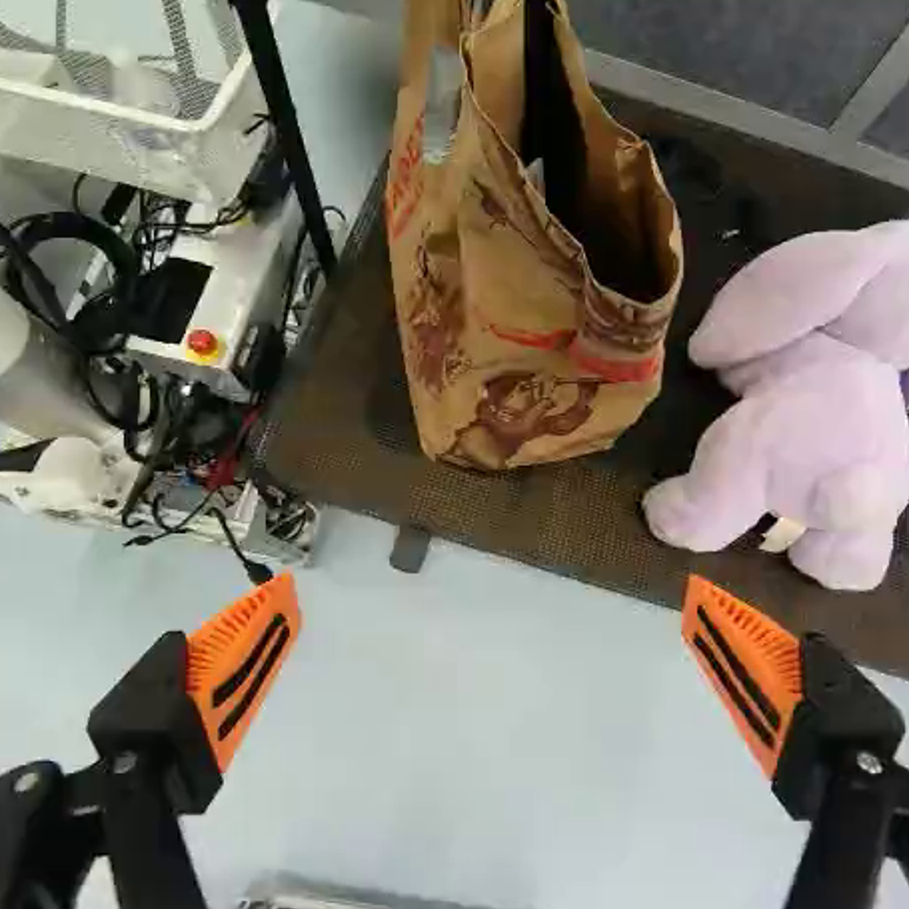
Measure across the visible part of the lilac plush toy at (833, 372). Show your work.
Physical size ≈ 22.5 cm
Opposite edges: (791, 519), (877, 225)
Size in the image = √((877 − 791)² + (519 − 225)²) = 306 px
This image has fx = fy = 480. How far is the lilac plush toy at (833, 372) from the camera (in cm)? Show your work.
Depth = focal length × physical size ÷ size in the image = 480 × 22.5 ÷ 306 = 35.3 cm
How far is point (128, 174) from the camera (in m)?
0.514
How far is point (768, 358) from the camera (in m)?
0.402
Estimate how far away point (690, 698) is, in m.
1.062
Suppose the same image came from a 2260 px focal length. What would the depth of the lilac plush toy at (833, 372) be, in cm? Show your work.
Depth = focal length × physical size ÷ size in the image = 2260 × 22.5 ÷ 306 = 166.2 cm
